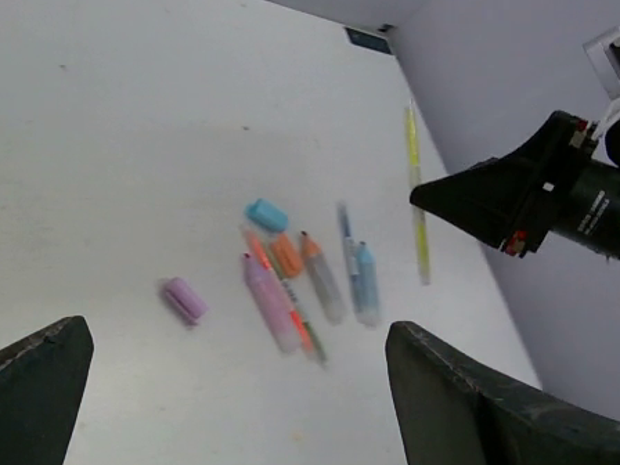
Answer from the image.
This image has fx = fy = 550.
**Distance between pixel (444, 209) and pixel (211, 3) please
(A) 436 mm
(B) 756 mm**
(A) 436 mm

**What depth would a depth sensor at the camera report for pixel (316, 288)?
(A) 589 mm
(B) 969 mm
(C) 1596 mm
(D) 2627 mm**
(A) 589 mm

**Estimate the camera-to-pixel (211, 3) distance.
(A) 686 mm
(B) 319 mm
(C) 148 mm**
(A) 686 mm

